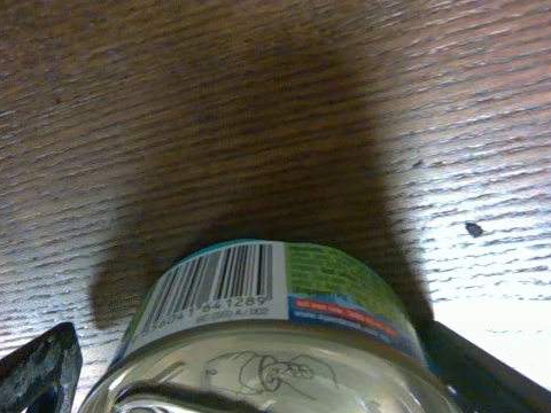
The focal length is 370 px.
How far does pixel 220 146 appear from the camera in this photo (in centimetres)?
8.0

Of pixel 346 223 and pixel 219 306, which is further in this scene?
pixel 346 223

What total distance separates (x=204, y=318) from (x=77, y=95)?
0.177 ft

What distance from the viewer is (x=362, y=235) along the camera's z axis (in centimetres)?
8.8

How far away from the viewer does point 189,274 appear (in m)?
0.077

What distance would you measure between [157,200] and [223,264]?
2.3 cm

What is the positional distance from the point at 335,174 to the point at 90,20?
0.059 m

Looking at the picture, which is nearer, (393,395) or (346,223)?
(393,395)

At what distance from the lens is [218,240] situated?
89mm

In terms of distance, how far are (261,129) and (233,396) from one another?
0.051 meters

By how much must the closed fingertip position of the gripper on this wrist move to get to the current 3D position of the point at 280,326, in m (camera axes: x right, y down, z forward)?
(0.007, -0.015, -0.034)

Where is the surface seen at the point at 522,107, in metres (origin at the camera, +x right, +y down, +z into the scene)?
(0.049, -0.020, 0.076)

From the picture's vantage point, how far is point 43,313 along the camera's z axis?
3.88 inches

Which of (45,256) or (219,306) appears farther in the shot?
(45,256)

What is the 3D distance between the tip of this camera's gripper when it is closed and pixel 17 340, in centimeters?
6.9

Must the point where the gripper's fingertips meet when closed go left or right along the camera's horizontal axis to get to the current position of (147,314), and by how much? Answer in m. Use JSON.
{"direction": "left", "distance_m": 0.019}

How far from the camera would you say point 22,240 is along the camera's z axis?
90 millimetres

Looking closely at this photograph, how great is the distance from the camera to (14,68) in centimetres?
7.4

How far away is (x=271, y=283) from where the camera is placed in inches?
2.73

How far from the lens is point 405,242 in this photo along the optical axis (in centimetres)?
8.9

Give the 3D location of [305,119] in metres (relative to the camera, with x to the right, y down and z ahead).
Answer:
(0.006, -0.018, 0.078)

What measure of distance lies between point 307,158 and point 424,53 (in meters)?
0.030

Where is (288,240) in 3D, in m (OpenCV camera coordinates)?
(0.003, 0.008, 0.089)
